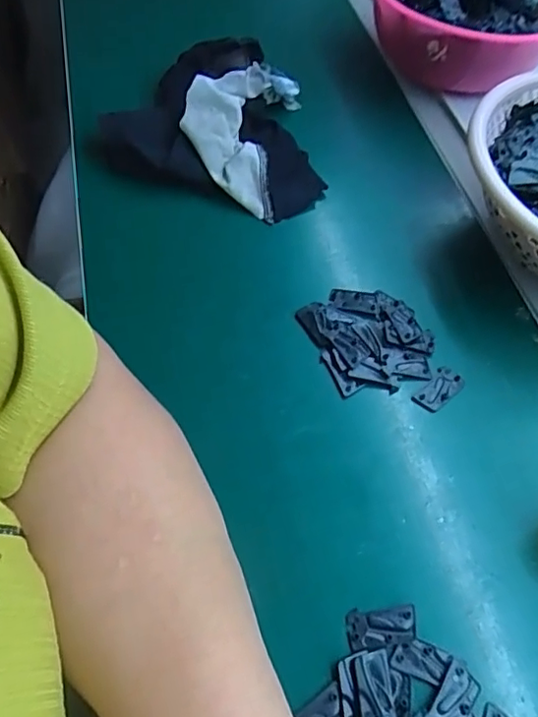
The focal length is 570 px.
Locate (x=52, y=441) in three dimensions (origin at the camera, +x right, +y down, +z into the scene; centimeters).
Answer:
(-9.4, 3.6, 25.2)

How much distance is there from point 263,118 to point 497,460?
0.317 m

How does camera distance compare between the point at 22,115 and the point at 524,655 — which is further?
the point at 22,115

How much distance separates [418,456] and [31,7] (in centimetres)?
80.2

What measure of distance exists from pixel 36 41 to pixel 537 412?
804mm

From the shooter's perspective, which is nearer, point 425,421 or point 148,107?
point 425,421

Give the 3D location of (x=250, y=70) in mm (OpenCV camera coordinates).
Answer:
(-14, -225, 434)

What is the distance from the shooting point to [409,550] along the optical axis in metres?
0.307

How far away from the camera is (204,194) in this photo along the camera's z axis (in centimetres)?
42.9

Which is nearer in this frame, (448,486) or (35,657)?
(35,657)

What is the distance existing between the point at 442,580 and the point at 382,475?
62 mm

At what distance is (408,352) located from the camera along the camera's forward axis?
0.365m

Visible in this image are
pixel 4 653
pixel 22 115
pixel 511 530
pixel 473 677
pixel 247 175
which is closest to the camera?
pixel 4 653

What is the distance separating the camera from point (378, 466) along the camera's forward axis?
33.0 centimetres

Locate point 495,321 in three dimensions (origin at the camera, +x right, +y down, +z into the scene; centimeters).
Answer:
(15.5, -2.6, 38.2)

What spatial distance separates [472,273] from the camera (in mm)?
403

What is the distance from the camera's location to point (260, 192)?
0.420 meters

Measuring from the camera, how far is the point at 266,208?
1.380 ft

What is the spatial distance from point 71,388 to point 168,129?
0.838 ft

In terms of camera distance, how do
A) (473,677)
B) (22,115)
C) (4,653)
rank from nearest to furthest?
1. (4,653)
2. (473,677)
3. (22,115)

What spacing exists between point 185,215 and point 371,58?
0.265 meters

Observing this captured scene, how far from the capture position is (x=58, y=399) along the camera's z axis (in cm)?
24.7

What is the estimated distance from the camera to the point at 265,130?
1.474ft
